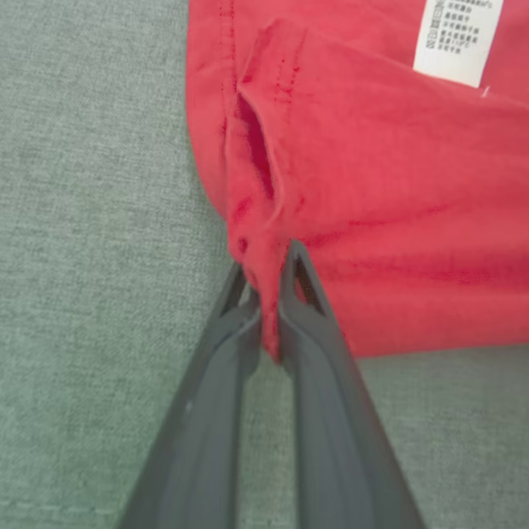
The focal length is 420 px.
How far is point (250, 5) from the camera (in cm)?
17.0
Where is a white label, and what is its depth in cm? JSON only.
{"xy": [463, 6], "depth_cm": 14.0}
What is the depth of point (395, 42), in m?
0.174
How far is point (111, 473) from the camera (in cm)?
9.9
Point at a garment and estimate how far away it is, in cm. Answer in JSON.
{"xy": [501, 226], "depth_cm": 13.2}
